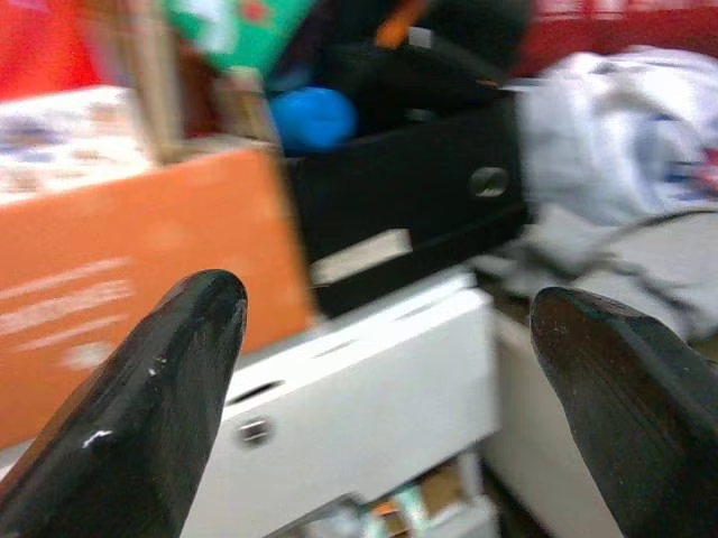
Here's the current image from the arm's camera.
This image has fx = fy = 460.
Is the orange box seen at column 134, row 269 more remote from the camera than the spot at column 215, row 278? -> Yes.
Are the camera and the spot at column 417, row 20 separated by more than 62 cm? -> No.
